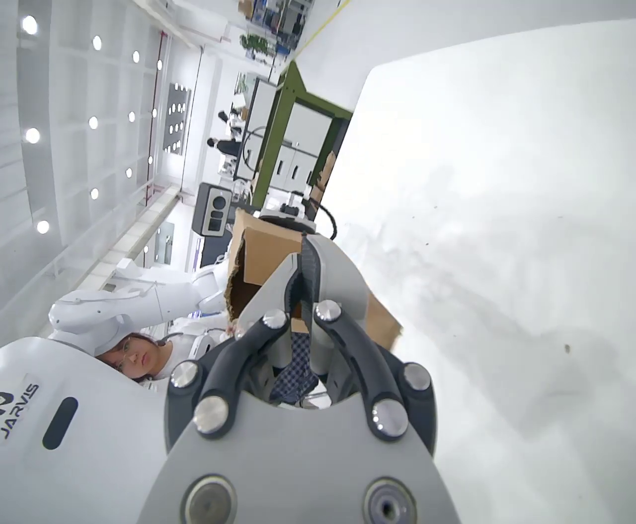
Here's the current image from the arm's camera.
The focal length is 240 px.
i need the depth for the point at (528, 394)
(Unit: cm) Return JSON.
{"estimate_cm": 18.8}
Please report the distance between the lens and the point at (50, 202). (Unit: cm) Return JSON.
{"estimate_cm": 352.2}
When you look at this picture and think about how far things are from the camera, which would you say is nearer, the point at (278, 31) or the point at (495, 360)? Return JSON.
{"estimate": "point at (495, 360)"}
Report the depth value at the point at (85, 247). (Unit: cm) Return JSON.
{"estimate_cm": 439.2}
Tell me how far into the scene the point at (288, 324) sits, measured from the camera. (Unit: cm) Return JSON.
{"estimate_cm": 8.5}
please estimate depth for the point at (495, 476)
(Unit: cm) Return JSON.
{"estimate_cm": 19.4}
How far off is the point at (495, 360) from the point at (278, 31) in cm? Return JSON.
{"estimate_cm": 570.8}
